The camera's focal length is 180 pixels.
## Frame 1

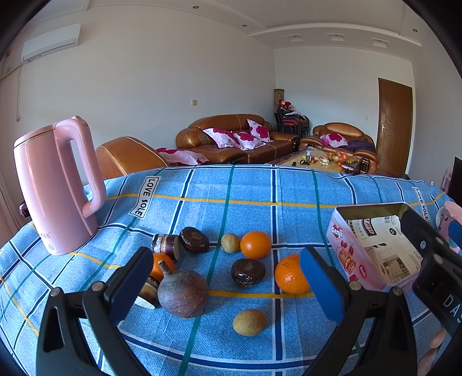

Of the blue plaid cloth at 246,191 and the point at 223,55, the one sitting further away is the point at 223,55.
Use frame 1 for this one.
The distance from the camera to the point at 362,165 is eight feet.
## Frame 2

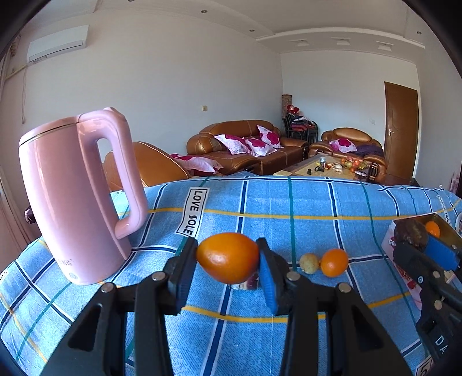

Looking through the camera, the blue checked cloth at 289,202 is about one foot away.
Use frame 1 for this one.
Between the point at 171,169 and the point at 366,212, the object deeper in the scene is the point at 171,169.
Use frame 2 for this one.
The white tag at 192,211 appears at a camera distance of one foot.
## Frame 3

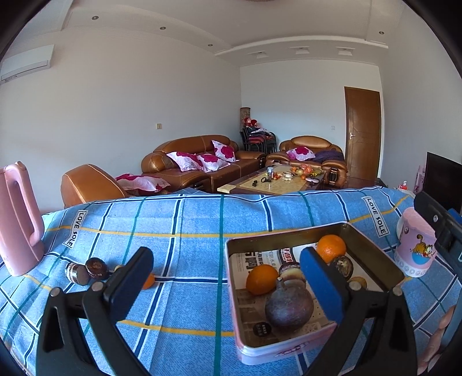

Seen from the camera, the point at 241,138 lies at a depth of fourteen feet.
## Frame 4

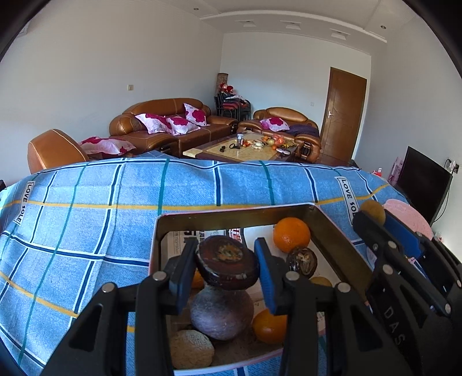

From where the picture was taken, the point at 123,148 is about four feet away.
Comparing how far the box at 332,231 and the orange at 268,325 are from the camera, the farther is the box.
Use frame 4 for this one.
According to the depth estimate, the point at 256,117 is eleven feet from the camera.
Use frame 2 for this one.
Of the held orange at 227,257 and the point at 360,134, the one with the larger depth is the point at 360,134.
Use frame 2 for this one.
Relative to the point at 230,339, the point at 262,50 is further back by nine feet.
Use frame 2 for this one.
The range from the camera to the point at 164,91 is six feet.
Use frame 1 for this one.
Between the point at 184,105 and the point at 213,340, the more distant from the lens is the point at 184,105.
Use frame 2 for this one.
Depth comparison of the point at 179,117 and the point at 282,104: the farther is the point at 282,104.
